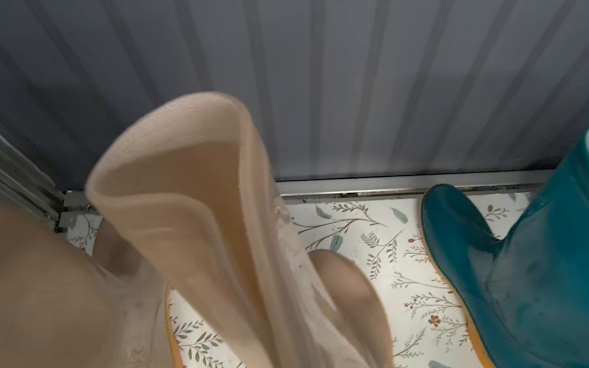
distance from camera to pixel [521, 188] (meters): 0.519
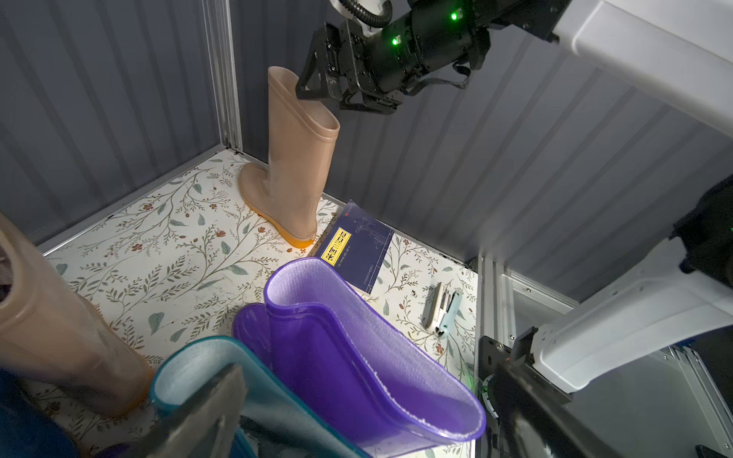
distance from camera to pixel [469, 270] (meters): 0.615
